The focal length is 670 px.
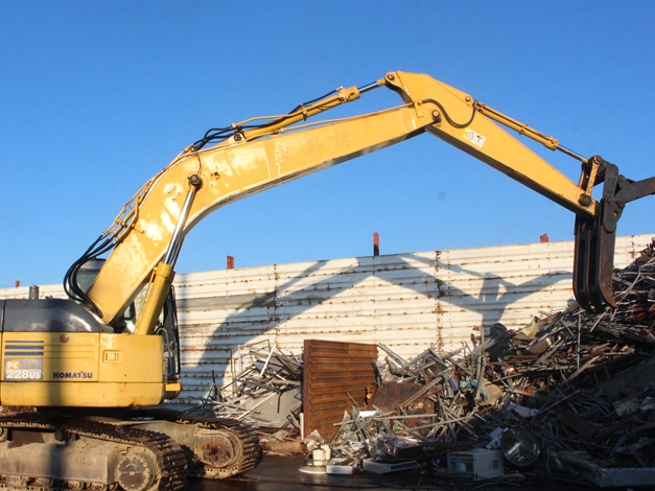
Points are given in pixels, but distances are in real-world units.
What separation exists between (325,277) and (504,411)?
18.9 ft

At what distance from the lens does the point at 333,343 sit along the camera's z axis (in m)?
12.6

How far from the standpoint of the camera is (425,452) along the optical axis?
1010 cm

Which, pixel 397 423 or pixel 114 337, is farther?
pixel 397 423

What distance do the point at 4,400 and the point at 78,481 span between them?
136 centimetres

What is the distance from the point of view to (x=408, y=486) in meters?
8.98

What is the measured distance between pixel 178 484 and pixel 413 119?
18.7 feet

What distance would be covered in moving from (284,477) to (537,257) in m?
7.63

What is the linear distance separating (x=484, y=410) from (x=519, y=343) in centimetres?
178

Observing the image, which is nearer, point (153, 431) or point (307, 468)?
point (153, 431)

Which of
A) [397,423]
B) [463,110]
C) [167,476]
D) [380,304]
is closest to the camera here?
[167,476]

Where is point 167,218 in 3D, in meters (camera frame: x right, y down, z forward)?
(-2.09, -0.35, 8.62)

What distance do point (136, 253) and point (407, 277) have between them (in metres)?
7.96

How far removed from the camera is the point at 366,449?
36.5 ft

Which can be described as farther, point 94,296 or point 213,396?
point 213,396

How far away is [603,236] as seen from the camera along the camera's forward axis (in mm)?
9308

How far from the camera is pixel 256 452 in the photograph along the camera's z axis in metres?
9.83

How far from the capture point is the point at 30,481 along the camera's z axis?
28.0ft

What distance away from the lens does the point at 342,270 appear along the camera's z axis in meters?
15.8

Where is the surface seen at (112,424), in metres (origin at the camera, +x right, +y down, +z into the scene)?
(-2.80, 2.33, 8.49)

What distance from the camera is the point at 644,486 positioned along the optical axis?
317 inches

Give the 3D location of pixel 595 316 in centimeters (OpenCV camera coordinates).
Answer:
(484, 128, 1231)

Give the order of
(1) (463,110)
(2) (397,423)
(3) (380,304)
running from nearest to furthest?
(1) (463,110) → (2) (397,423) → (3) (380,304)
